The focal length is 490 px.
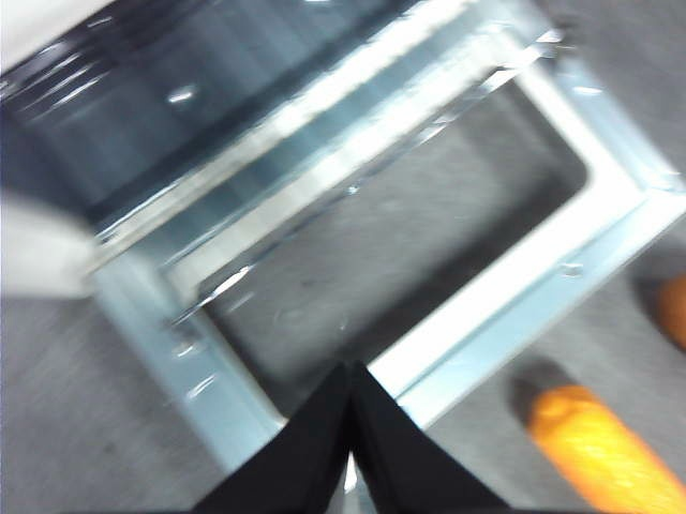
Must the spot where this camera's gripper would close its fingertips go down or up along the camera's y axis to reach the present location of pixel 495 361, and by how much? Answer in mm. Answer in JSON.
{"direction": "down", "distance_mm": 25}

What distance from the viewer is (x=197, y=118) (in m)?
0.30

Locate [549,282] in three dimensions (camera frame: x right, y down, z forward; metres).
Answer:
(0.108, 0.013, 0.265)

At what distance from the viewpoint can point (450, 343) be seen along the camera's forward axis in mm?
258

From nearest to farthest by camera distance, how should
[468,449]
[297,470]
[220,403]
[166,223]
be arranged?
[297,470] → [220,403] → [166,223] → [468,449]

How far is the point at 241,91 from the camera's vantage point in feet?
1.00

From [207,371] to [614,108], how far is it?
0.906ft

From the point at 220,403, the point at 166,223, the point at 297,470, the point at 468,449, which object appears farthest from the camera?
the point at 468,449

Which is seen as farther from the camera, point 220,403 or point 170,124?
point 170,124

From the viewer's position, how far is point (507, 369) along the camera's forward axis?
0.30 m

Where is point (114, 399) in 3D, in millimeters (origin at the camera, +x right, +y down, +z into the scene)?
(-138, 83, 286)

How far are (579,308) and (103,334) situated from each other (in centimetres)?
29.2

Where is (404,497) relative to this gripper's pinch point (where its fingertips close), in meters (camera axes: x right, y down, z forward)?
(0.006, 0.003, -0.056)

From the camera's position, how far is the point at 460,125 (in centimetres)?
31.9

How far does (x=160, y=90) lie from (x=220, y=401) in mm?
193

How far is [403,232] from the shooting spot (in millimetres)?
308

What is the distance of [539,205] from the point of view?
316 mm

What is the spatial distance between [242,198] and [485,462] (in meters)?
0.22

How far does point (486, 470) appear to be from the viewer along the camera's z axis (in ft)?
0.96

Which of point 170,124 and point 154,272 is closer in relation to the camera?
point 154,272

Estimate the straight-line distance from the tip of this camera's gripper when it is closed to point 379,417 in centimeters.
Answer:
3.3

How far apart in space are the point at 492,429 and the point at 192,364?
18.1cm

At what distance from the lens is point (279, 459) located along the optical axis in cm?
7.9

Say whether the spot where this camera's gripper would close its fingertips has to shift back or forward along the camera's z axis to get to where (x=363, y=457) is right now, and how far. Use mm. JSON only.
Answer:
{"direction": "back", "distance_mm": 26}

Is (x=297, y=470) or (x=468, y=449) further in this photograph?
(x=468, y=449)

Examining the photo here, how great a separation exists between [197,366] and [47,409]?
0.347ft

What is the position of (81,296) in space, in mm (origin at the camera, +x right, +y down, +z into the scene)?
(-160, 23, 290)
